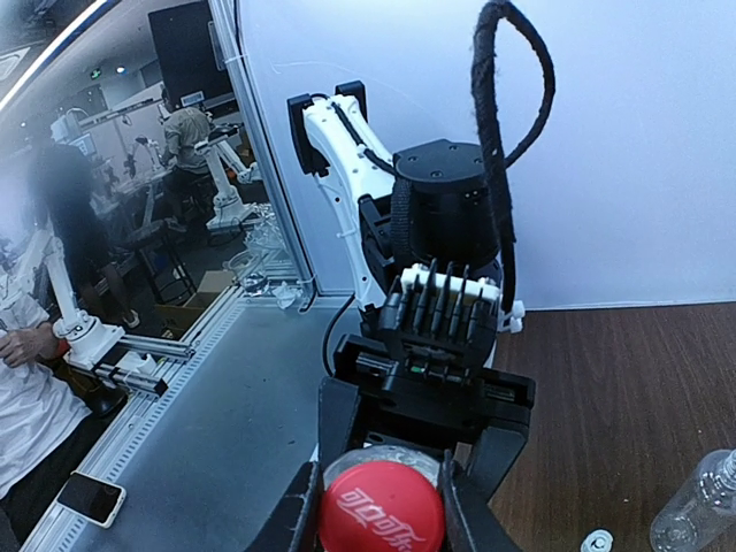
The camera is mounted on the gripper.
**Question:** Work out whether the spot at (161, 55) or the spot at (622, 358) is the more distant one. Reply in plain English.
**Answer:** Looks like the spot at (161, 55).

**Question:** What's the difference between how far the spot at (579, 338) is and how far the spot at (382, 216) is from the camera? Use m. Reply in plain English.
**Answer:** 0.276 m.

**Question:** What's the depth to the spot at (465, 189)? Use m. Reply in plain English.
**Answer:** Estimated at 0.185 m.

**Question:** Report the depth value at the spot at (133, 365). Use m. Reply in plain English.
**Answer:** About 0.758 m from the camera.

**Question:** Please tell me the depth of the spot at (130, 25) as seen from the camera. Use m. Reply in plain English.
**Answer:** Roughly 2.941 m from the viewpoint.

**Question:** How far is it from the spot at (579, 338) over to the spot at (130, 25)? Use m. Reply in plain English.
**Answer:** The distance is about 4.590 m.

